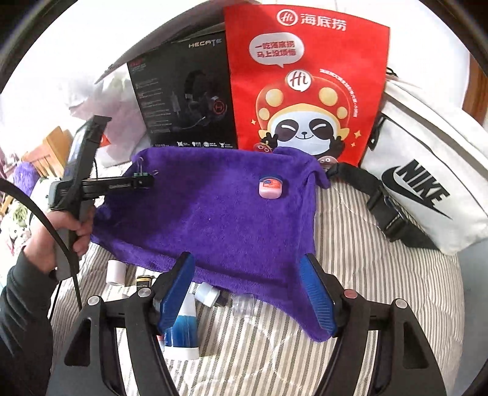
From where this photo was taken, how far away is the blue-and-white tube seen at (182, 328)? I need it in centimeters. 14.7 cm.
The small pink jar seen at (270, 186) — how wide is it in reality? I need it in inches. 1.4 in.
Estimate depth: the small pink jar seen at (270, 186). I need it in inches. 10.4 in.
